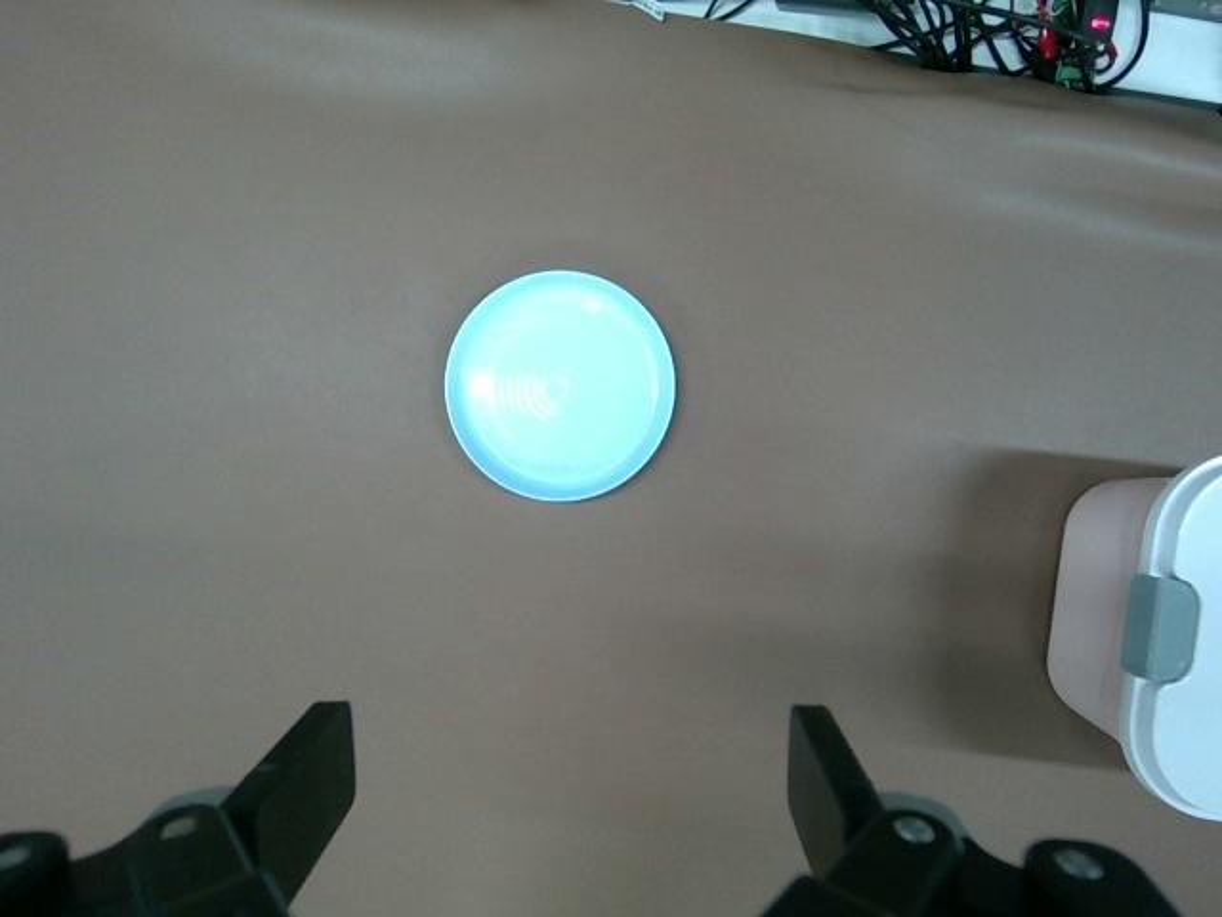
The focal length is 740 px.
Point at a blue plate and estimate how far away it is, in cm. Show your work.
Pixel: (562, 367)
Endpoints: (445, 385), (674, 385)
Size in pixels = 674 − 445 = 229 px
Actual size ≈ 18.5 cm
Depth = focal length × actual size ÷ size in pixels = 740 × 18.5 ÷ 229 = 59.8 cm
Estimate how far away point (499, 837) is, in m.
0.616
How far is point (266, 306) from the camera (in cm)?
61.1
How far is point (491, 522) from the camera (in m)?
0.613
